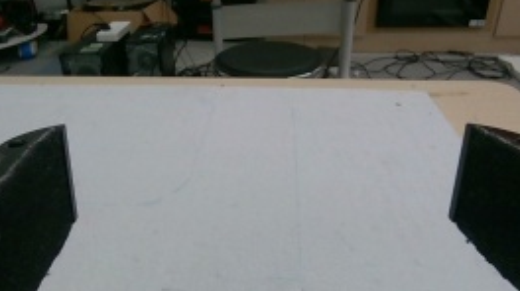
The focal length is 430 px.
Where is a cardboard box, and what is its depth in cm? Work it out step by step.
Pixel: (142, 12)
Endpoints: (67, 24), (168, 7)
Apparent size = √((168 − 67)² + (24 − 7)²) = 102 px
Real size ≈ 64.4 cm
Depth = focal length × real size ÷ apparent size = 430 × 64.4 ÷ 102 = 271.5 cm
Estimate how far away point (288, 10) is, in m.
1.88
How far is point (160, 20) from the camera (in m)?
2.71
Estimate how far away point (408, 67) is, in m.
2.45
